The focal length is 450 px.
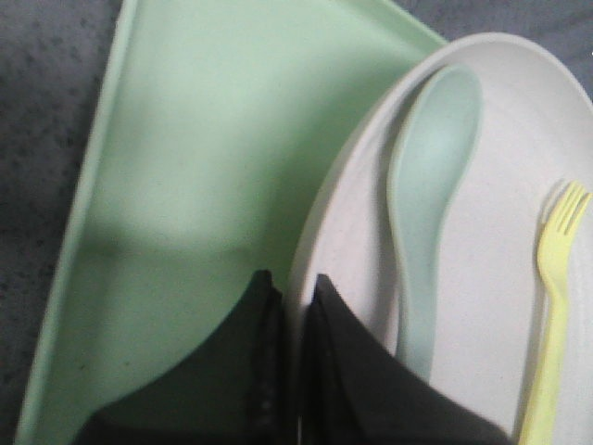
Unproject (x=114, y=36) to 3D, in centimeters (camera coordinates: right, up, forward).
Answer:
(-5.5, 4.9, 13.7)

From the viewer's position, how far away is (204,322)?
0.142 meters

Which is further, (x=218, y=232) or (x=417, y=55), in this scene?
(x=417, y=55)

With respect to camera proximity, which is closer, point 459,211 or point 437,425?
point 437,425

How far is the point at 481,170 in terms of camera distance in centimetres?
20.1

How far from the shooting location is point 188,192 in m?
0.144

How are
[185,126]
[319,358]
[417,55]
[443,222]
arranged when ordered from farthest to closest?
[417,55], [443,222], [185,126], [319,358]

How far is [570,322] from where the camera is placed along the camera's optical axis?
0.780 feet

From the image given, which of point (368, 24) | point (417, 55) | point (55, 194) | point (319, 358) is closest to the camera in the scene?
point (319, 358)

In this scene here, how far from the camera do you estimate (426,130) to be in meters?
0.168

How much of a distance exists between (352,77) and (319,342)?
0.451 ft

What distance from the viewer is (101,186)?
0.125 m

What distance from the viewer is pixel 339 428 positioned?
65 millimetres

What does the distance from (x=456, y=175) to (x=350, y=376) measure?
0.429 ft

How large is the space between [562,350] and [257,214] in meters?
0.176

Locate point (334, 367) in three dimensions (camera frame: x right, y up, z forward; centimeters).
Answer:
(0.6, -2.8, 7.8)

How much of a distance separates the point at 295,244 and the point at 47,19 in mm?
104

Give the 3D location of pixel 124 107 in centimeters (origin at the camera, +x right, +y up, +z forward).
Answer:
(-5.0, 2.7, 13.2)

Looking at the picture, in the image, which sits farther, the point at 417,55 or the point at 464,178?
the point at 417,55

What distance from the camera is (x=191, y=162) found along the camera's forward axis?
0.146 metres

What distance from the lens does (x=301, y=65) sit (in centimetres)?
18.2

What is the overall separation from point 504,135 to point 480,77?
0.116 ft

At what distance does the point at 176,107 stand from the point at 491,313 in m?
0.160
